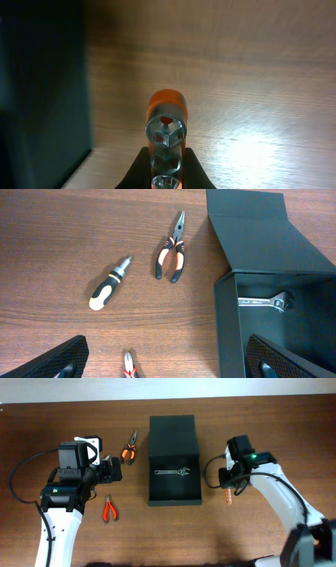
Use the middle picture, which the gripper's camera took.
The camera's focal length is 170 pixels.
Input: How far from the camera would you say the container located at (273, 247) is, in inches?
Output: About 13.0 in
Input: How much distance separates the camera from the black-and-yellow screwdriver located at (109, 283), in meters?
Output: About 0.298 m
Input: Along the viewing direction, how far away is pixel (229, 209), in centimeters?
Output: About 40.1 cm
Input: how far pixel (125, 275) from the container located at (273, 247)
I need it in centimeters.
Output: About 29.3 cm
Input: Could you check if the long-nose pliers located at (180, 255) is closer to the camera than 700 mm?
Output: Yes
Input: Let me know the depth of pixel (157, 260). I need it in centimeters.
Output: About 33.2 cm
